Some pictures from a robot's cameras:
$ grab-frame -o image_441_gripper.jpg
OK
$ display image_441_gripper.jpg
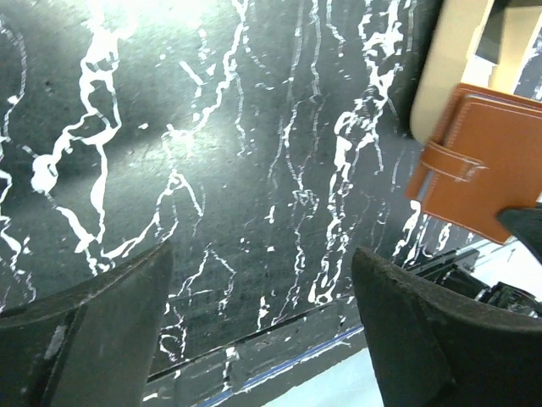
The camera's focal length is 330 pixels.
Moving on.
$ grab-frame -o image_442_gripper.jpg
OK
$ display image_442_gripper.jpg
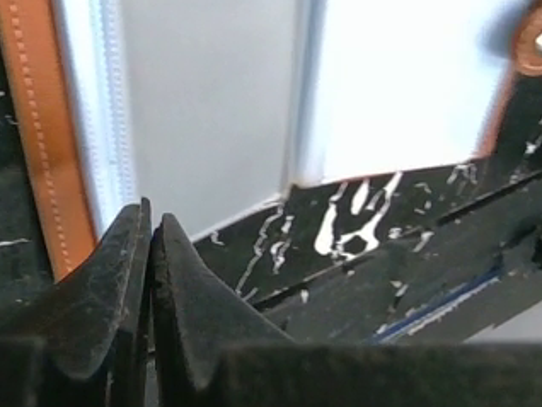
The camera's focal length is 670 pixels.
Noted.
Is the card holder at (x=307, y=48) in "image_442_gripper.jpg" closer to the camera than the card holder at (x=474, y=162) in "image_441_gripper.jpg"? yep
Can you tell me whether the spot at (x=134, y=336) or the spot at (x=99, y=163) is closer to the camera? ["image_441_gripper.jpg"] the spot at (x=134, y=336)
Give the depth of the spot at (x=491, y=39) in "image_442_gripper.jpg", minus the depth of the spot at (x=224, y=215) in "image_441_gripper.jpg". -5.1 cm
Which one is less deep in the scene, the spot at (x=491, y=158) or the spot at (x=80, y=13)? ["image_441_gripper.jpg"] the spot at (x=80, y=13)
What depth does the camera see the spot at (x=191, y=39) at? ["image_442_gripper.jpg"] 15.5 cm
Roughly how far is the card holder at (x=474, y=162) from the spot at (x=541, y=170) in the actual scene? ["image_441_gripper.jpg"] 4.0 cm
